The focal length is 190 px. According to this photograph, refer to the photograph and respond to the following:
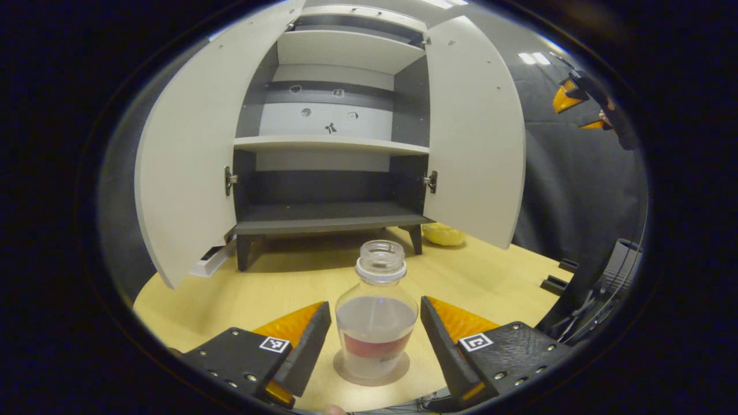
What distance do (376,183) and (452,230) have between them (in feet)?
1.07

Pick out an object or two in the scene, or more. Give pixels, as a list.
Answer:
- bottle (377, 314)
- coaster (392, 374)

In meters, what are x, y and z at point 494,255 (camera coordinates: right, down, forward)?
(0.419, 0.165, 0.493)

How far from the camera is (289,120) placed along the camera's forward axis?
52.1 cm

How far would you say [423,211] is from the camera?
19.23 inches

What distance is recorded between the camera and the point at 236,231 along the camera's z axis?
31.2cm

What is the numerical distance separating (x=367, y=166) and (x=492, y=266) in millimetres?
551

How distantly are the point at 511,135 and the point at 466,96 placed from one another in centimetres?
17.4

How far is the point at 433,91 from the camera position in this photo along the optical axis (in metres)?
0.40

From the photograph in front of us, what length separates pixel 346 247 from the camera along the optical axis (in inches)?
20.99

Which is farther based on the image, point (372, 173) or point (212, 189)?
point (372, 173)

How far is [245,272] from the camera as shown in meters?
0.35

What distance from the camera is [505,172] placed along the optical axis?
0.846ft

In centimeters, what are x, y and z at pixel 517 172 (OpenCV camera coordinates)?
(25.6, -7.7, 23.4)

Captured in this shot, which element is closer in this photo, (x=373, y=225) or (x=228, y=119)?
(x=228, y=119)

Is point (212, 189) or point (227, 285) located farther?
point (227, 285)

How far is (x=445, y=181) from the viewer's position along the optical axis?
16.25 inches

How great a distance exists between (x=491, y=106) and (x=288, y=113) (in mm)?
605
